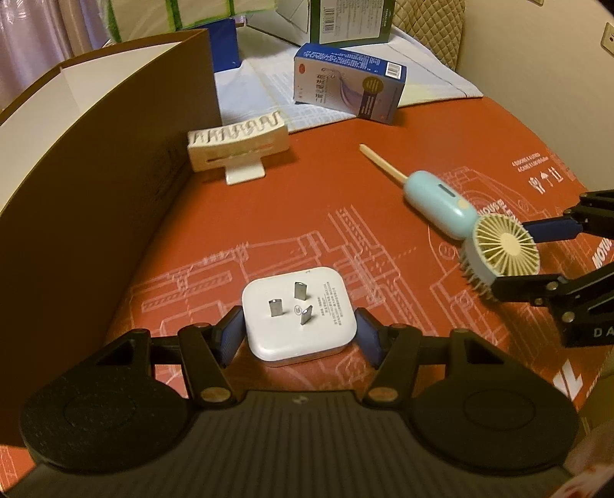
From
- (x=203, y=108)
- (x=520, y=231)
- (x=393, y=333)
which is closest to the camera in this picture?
(x=393, y=333)

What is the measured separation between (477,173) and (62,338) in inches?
14.86

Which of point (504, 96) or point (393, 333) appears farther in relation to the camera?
point (504, 96)

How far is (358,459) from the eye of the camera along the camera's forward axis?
4.1 centimetres

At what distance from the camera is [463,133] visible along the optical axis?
296 mm

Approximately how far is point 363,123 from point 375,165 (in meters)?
0.074

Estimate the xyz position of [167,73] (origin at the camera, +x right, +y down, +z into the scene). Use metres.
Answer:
(-0.097, -0.124, 0.166)

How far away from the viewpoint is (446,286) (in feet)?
0.610

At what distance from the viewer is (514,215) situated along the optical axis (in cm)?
22.3

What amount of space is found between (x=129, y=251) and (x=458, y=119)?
0.400 meters

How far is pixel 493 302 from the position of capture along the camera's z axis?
0.177 m

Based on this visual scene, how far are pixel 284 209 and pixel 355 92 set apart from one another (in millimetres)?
159

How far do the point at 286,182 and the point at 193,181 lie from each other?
3.38 inches

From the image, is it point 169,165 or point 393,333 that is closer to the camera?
point 393,333

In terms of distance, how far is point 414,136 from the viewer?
0.937 ft

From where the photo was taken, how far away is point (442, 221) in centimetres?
19.5

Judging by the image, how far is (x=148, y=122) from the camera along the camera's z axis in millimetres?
166

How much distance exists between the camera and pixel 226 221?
0.717 ft

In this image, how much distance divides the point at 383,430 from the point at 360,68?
0.964 ft

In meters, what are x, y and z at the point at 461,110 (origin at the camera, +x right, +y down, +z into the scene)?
(0.230, -0.191, 0.330)

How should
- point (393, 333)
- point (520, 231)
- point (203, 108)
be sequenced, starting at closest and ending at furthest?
1. point (393, 333)
2. point (520, 231)
3. point (203, 108)

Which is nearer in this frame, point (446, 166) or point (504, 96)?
point (446, 166)

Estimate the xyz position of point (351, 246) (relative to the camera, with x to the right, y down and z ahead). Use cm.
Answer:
(3.7, 0.2, 20.6)
